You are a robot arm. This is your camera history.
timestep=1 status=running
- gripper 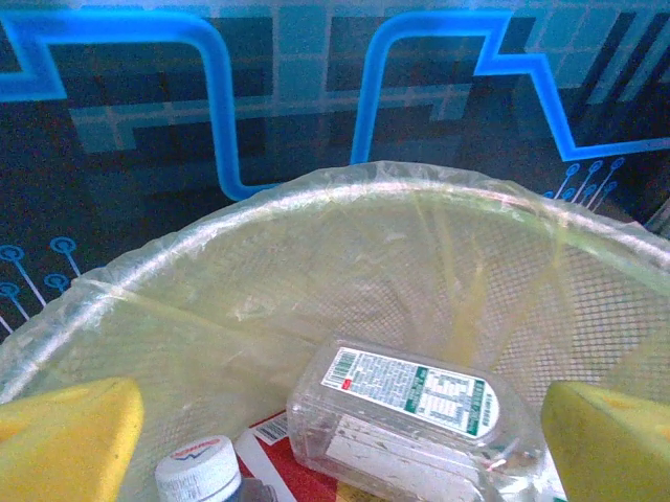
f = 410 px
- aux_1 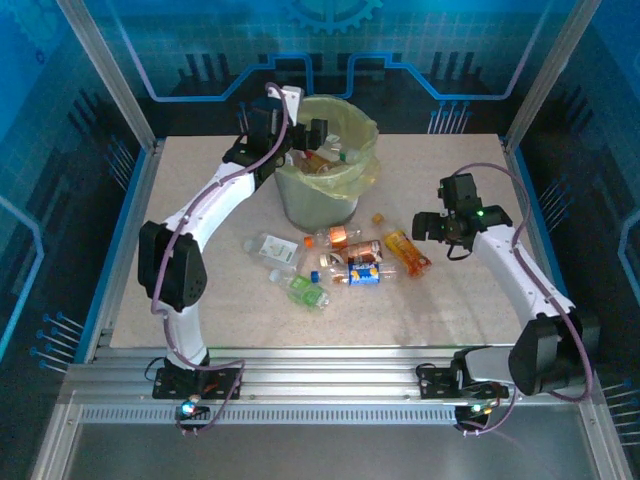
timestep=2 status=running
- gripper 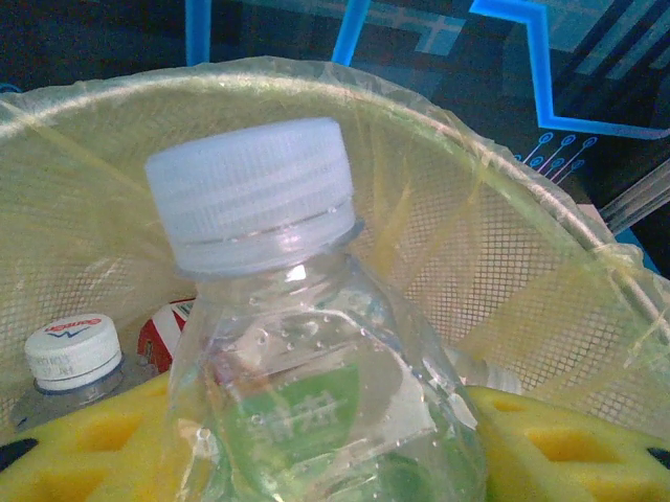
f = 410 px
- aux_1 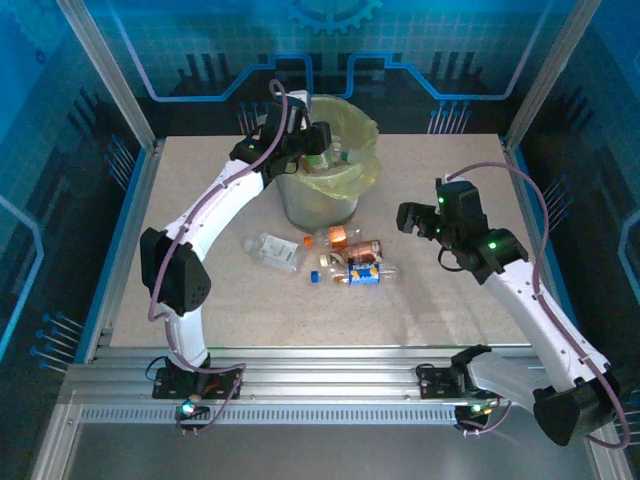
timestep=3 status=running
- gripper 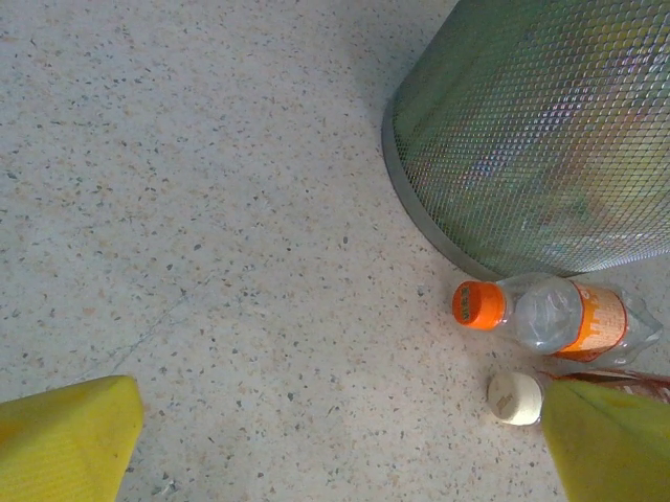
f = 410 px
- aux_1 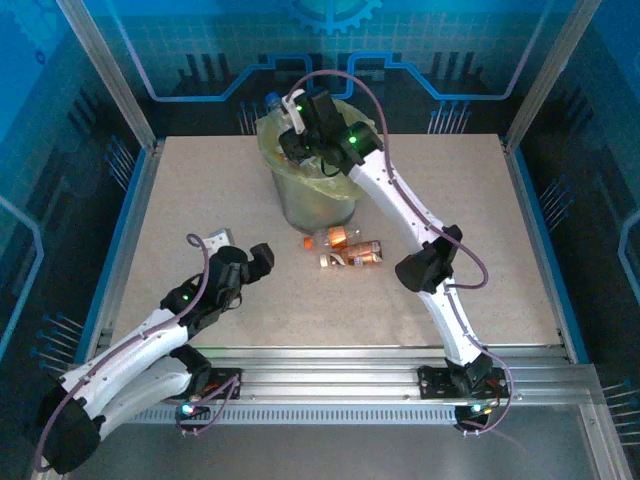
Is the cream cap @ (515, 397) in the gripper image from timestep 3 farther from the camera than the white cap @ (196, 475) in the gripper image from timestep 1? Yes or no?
yes
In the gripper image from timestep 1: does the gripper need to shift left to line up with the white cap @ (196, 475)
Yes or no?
yes
